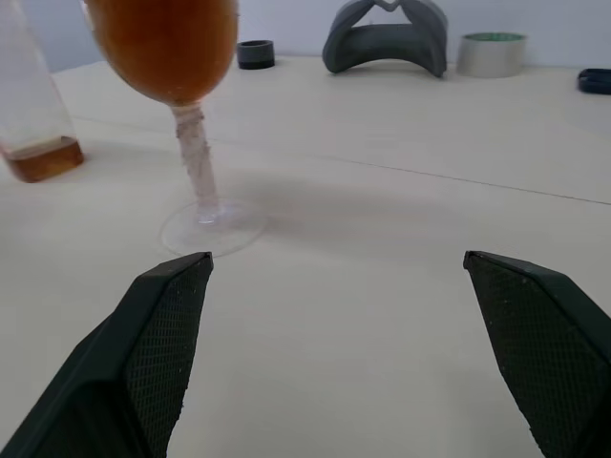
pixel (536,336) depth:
2.9 inches.
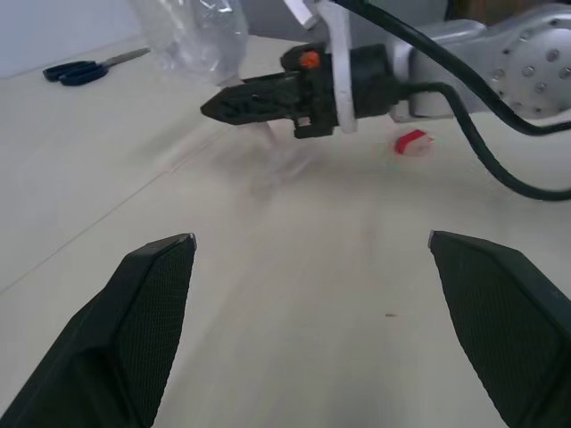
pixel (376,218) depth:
10.3 inches.
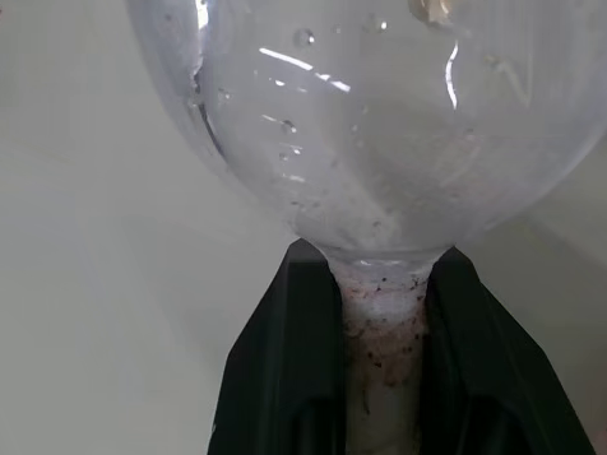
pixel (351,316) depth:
2.8 inches.
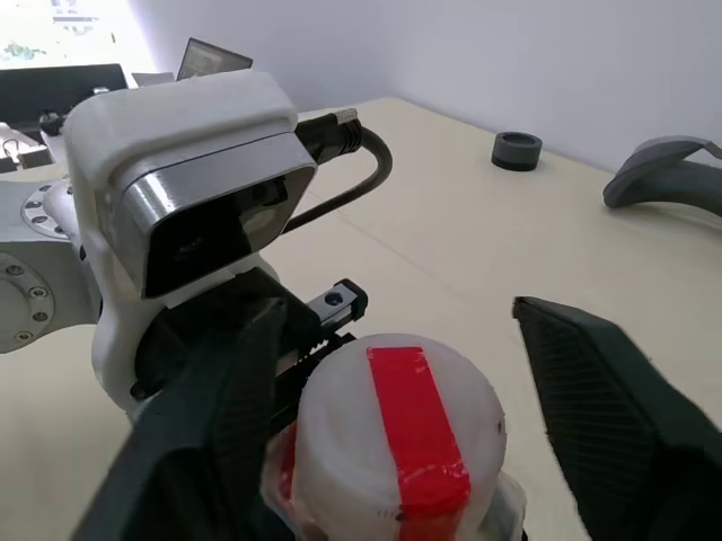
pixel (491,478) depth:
3.1 inches.
